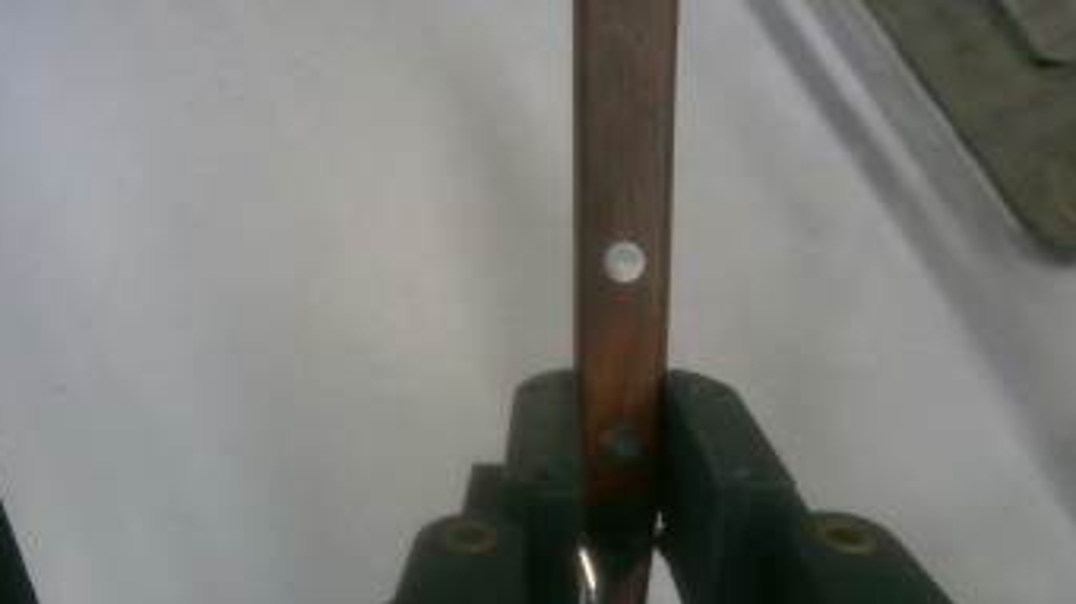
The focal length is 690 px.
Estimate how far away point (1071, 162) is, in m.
0.142
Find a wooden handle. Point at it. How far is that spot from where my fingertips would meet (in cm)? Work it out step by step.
Where the fingertips would meet: pixel (613, 420), depth: about 11.2 cm
Wooden handle: pixel (637, 64), depth: about 8.3 cm
Ahead = object depth - fingertip depth = 8.3 - 11.2 = -2.9 cm
Right of the fingertips: about 0.1 cm
Down from the fingertips: about -4.5 cm
Straight-line distance = sqrt(ahead^2 + right^2 + down^2) = sqrt((-2.9)^2 + 0.1^2 + (-4.5)^2) = 5.4 cm
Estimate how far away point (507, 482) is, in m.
0.073
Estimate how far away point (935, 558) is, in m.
0.153
